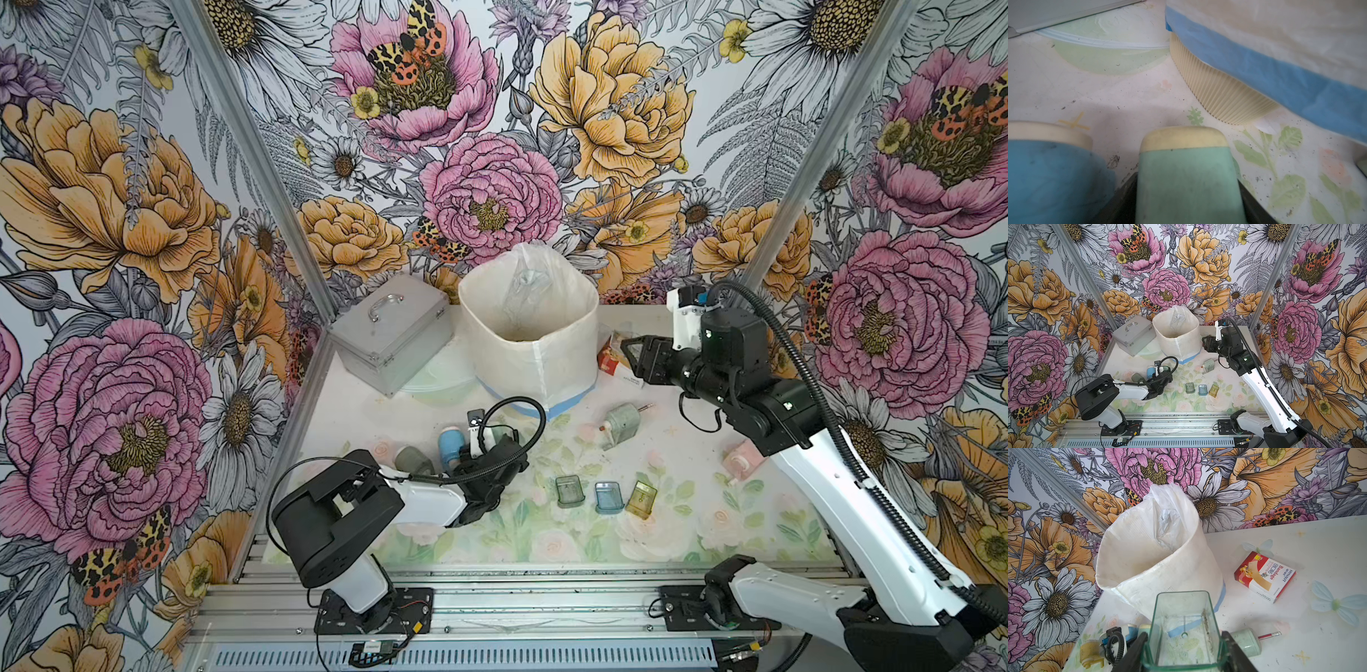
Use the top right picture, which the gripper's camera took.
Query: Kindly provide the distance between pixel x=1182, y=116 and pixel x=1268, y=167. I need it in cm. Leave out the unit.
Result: 12.5
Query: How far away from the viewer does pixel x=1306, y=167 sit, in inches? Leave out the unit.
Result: 6.6
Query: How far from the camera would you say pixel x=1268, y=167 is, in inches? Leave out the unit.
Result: 6.2
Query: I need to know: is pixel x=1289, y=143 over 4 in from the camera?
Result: yes
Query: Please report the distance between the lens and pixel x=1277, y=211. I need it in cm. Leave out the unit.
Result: 13.6
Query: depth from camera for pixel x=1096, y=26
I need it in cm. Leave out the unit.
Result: 22.4
